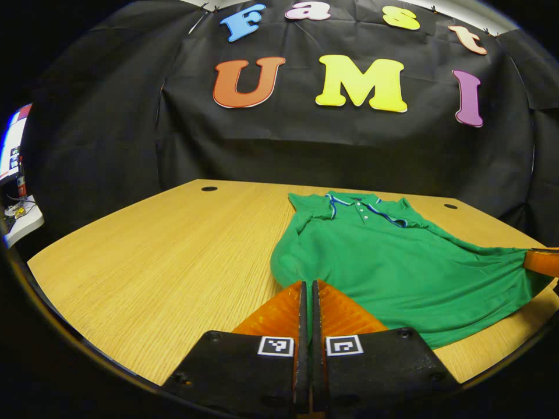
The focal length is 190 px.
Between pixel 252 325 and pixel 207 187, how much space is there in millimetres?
597

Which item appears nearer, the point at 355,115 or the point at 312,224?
the point at 312,224

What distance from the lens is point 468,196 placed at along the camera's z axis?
0.488 meters

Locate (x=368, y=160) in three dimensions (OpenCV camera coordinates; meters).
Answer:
(0.307, -0.202, 0.584)

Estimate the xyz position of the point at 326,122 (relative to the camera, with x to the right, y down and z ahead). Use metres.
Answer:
(0.155, -0.352, 0.578)

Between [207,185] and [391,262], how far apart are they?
609mm

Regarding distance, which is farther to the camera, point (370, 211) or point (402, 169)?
point (402, 169)

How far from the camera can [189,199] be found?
0.487 meters

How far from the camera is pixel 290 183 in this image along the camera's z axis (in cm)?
68.5

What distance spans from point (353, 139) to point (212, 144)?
21.25 inches

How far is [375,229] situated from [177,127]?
850 millimetres

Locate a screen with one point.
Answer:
(14, 145)

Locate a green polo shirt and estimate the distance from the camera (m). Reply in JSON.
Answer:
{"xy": [392, 262], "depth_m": 0.209}

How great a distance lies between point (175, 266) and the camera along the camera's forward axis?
21.1 cm

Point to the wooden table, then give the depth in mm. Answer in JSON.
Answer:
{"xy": [172, 249], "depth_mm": 251}

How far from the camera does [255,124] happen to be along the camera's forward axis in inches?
24.81

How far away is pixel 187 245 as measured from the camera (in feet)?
0.870

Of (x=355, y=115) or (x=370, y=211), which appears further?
(x=355, y=115)

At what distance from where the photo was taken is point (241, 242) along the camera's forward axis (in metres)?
0.278

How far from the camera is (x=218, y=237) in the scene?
292 mm
